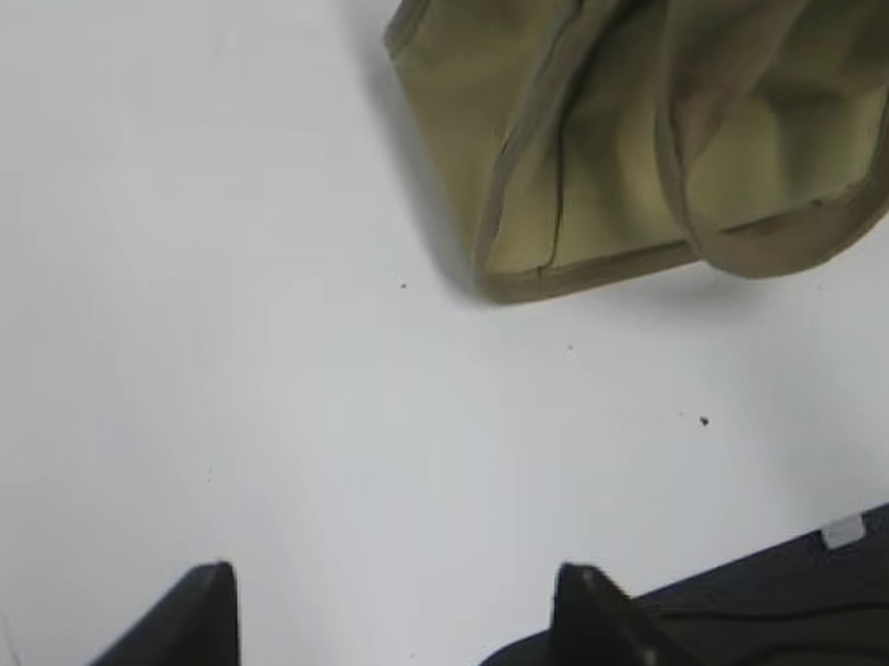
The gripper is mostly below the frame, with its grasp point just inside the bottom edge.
Can you confirm the jaws are lined up with the yellow bag at (608, 144) to within 2 inches? Reply YES or NO.
Answer:
NO.
how far forward along the gripper's axis is the yellow bag at (608, 144) relative to the finger tips
Report lengths in inches. Tell me briefly.
Answer:
Roughly 10.6 inches ahead of the tips.
